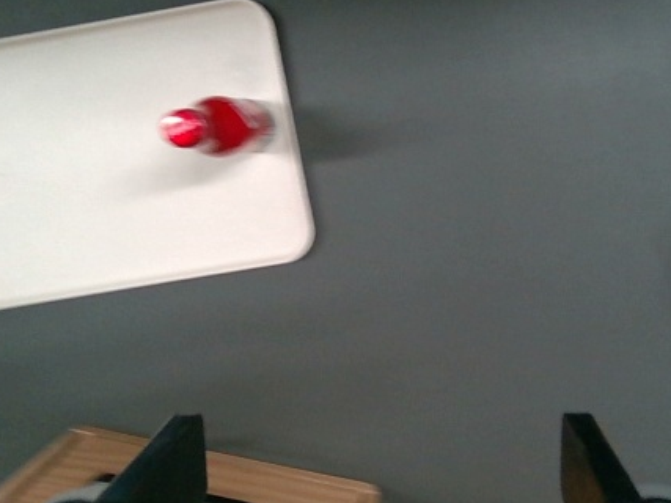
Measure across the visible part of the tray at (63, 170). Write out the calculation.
Physical size ≈ 27.2 cm
Edge pixels: (83, 23), (130, 288)
Apparent size = √((130 − 83)² + (288 − 23)²) = 269 px
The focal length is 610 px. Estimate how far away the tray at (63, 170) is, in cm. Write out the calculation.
Distance = focal length × physical size / apparent size = 610 × 27.2 / 269 = 61.7 cm
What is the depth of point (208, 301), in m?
0.640
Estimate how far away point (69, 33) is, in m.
0.596
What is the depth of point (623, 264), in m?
0.637
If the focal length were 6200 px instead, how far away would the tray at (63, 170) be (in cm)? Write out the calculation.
Distance = focal length × physical size / apparent size = 6200 × 27.2 / 269 = 626.9 cm
